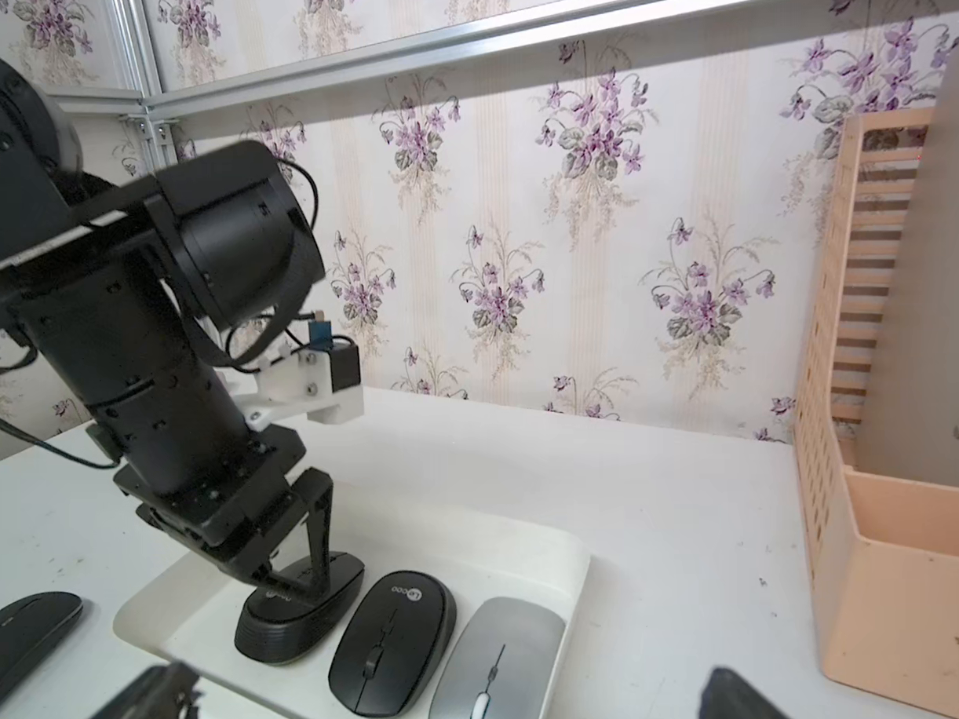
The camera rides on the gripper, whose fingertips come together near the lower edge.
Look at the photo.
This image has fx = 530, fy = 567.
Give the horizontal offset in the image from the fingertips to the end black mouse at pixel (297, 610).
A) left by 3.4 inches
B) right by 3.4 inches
A)
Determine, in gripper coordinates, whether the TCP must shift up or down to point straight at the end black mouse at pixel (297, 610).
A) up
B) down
B)
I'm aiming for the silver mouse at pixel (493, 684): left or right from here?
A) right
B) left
A)
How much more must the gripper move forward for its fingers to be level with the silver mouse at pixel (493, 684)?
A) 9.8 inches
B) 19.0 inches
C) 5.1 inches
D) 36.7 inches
C)
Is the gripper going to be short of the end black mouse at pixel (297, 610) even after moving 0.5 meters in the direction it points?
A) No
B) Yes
A)
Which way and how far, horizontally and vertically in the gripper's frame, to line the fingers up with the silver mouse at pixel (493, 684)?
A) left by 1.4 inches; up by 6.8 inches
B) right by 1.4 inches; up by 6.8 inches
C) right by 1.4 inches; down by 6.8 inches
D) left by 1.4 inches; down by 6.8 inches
C)
